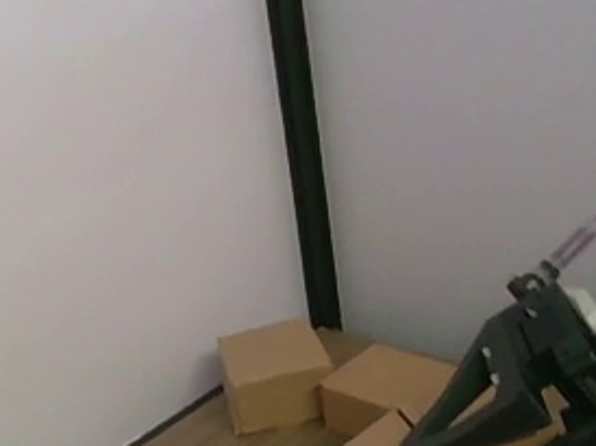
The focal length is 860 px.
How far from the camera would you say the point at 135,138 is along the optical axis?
34.11 inches

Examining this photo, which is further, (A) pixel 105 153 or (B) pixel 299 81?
(B) pixel 299 81

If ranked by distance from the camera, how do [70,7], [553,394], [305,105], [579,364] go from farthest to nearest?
1. [305,105]
2. [70,7]
3. [553,394]
4. [579,364]

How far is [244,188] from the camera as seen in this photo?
0.996 m

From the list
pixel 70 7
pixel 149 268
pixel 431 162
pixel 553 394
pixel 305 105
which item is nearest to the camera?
pixel 553 394

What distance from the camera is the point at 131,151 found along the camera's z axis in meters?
0.863

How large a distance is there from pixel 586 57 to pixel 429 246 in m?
0.264

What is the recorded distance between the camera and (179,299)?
93.2 centimetres

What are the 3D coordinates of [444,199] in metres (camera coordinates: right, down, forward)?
(0.153, -0.023, 0.961)

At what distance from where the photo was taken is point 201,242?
951 millimetres

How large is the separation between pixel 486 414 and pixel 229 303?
63.5cm

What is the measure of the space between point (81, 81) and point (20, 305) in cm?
22.0

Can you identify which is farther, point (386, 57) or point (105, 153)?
point (386, 57)

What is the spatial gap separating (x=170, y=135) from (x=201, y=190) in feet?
0.243

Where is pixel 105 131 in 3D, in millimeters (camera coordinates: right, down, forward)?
(-189, -90, 837)

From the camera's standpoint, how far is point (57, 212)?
800mm

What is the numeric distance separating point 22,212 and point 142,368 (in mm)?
229

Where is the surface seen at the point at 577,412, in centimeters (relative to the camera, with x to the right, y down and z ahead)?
(11.7, 8.1, 37.4)

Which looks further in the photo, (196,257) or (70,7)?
(196,257)

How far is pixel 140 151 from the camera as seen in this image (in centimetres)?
87.3

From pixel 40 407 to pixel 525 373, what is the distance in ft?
1.838

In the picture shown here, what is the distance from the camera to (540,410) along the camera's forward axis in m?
0.367

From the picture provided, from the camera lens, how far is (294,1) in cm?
98.7
